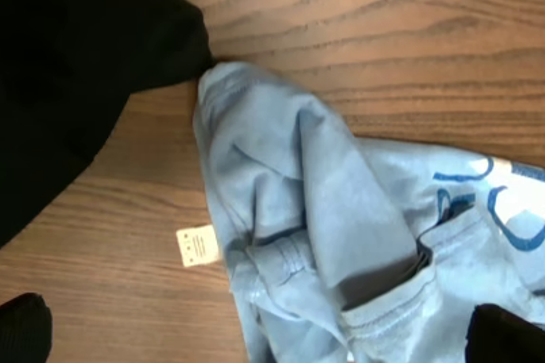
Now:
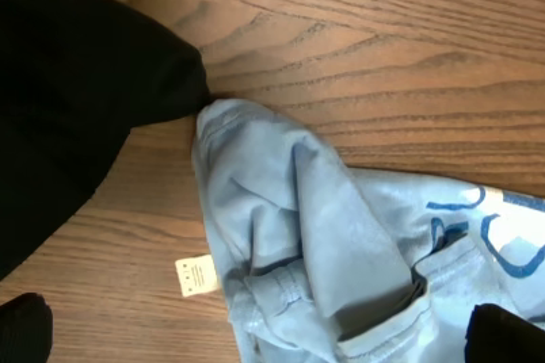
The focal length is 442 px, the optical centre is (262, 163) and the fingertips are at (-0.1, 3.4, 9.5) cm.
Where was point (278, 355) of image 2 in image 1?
[280, 326]
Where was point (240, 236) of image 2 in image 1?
[243, 205]
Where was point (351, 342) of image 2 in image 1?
[355, 311]
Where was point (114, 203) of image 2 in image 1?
[114, 171]
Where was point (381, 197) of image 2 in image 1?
[388, 167]
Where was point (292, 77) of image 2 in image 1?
[297, 41]
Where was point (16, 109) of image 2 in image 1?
[12, 71]
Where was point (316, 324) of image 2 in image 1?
[319, 294]
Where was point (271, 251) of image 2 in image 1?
[274, 221]
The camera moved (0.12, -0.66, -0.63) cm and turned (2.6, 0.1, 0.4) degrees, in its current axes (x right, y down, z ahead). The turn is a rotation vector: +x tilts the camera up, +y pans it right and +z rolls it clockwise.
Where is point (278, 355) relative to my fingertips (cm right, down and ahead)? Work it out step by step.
In image 1: (280, 326)
Lens distortion: small
Without the rotation = (280, 326) rotated by (-2.6, -0.1, -0.4) degrees = (281, 349)
Parallax in y = 349 - 355 = -6 px, too small to triangulate
Depth: about 26.2 cm
Right of the camera = (x - centre x) * depth / focal length = (278 - 262) * 26.2 / 442 = 0.9 cm
Down from the camera = (y - centre y) * depth / focal length = (355 - 163) * 26.2 / 442 = 11.4 cm
Offset = (right, down, depth) - fingertips = (0.9, 11.4, 26.2) - (-0.1, 3.4, 9.5) = (1.0, 8.0, 16.7) cm
If I closed now, would that point be between the fingertips? no
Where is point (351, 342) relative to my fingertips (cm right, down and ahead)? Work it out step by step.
In image 1: (355, 311)
Lens distortion: small
Without the rotation = (355, 311) rotated by (-2.6, -0.1, -0.4) degrees = (357, 333)
Parallax in y = 333 - 342 = -9 px, too small to triangulate
Depth: about 20.9 cm
Right of the camera = (x - centre x) * depth / focal length = (351 - 262) * 20.9 / 442 = 4.2 cm
Down from the camera = (y - centre y) * depth / focal length = (342 - 163) * 20.9 / 442 = 8.5 cm
Offset = (right, down, depth) - fingertips = (4.2, 8.5, 20.9) - (-0.1, 3.4, 9.5) = (4.3, 5.1, 11.4) cm
If I closed now, would that point be between the fingertips? no
